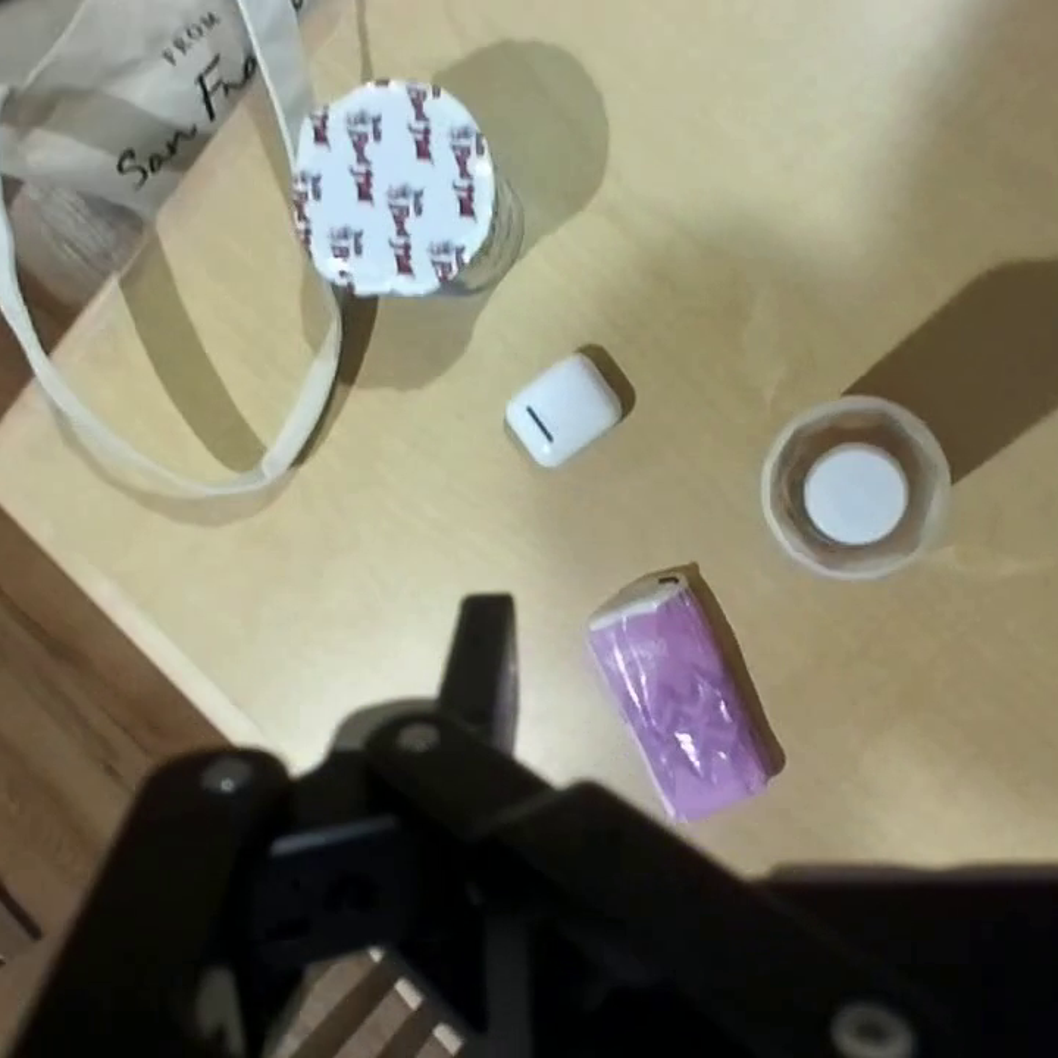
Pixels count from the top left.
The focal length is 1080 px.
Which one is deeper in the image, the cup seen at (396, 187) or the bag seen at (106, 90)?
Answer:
The bag, it's more distant.
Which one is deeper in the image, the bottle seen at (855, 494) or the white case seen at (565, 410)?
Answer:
The white case, it's more distant.
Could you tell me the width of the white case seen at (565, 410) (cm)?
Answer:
I'd estimate 5.2 centimeters.
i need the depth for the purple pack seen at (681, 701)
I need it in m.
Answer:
Close to 0.537 meters.
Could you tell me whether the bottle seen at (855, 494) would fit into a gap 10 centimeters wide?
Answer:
Yep
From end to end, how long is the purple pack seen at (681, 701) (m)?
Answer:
Probably 0.121 meters.
